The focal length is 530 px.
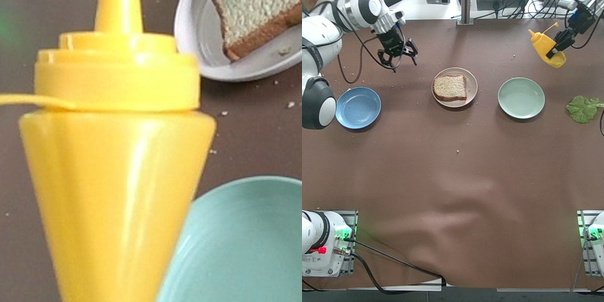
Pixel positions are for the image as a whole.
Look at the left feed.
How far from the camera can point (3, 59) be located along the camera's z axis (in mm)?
817

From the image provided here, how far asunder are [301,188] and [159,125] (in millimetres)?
267

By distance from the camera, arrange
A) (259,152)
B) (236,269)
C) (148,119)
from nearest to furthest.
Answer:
(148,119) → (236,269) → (259,152)

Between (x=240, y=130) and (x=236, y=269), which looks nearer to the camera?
(x=236, y=269)

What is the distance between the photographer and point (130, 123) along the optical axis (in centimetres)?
10.3

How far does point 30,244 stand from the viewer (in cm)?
57.0

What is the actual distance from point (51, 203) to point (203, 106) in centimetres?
38.7

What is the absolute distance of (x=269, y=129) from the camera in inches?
16.66

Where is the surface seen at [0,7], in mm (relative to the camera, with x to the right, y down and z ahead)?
(-260, -249, 915)

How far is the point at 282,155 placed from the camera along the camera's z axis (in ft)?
1.332

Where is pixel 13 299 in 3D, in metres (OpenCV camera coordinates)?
(-0.146, 0.157, 0.549)

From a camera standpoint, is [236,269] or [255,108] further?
[255,108]

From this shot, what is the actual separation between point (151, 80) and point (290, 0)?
365 millimetres

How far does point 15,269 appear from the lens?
56.8 centimetres

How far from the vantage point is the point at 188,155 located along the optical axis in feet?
0.363

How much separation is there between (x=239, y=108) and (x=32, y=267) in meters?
0.272

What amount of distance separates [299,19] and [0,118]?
0.454 meters

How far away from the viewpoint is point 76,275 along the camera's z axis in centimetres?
10.8

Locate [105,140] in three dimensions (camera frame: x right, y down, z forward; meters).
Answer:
(-0.009, -0.002, 0.102)

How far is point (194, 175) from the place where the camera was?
11.5 cm

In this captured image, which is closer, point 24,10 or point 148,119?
point 148,119

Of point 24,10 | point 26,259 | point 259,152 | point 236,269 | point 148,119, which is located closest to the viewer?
point 148,119
